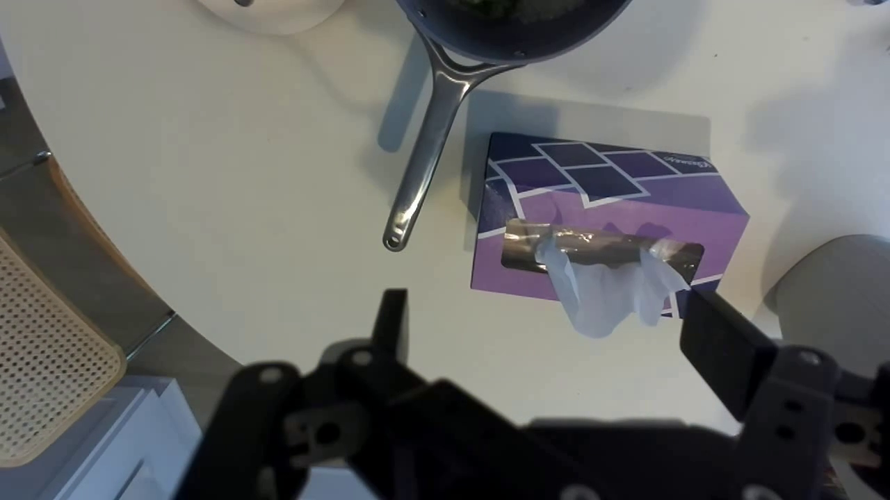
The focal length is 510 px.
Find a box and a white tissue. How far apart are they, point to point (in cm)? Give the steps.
Box: at (647, 193), depth ≈ 44.9 cm
White tissue: at (603, 292), depth ≈ 43.2 cm
Difference across the image ≈ 9.7 cm
Depth difference = 44.9 - 43.2 = 1.7 cm
Distance = √(difference across the image² + depth difference²) = √(9.7² + 1.7²) = 9.8 cm
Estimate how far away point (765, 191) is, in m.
0.542
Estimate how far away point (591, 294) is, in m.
0.435
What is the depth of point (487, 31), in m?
0.435
